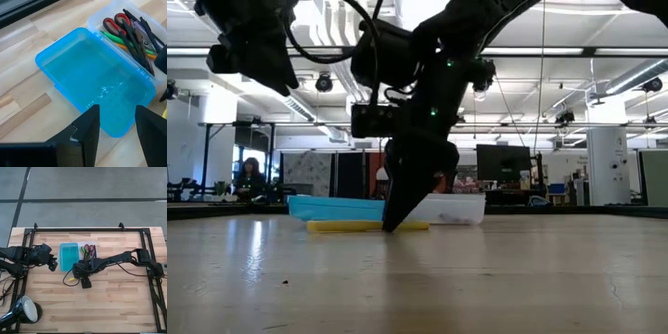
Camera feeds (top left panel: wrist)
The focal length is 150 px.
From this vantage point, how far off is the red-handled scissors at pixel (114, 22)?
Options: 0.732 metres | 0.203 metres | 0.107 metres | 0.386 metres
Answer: 0.386 metres
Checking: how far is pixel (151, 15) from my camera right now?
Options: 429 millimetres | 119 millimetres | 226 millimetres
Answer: 429 millimetres
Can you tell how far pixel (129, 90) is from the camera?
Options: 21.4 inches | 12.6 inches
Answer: 12.6 inches
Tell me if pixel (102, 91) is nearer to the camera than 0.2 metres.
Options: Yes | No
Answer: No
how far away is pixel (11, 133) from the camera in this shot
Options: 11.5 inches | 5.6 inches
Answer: 11.5 inches
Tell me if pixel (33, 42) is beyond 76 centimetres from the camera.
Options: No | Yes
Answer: No
